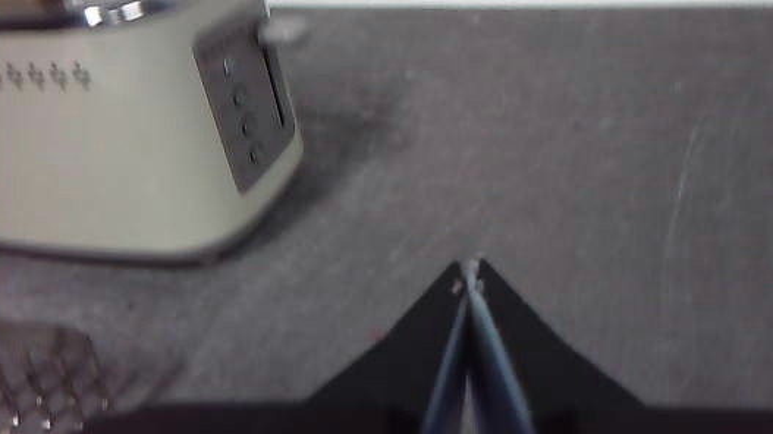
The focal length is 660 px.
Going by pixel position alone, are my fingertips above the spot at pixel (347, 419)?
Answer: yes
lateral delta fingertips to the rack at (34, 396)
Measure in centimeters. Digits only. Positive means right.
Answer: -22.9
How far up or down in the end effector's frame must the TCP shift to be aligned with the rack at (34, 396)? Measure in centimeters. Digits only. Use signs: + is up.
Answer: -17.5
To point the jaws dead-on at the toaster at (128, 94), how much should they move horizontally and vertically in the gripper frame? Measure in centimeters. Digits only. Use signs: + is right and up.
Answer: (-18.0, -2.7)
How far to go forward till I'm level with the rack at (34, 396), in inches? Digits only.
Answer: 6.8
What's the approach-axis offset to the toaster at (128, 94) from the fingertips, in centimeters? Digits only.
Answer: 23.3
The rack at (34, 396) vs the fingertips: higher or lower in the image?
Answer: lower
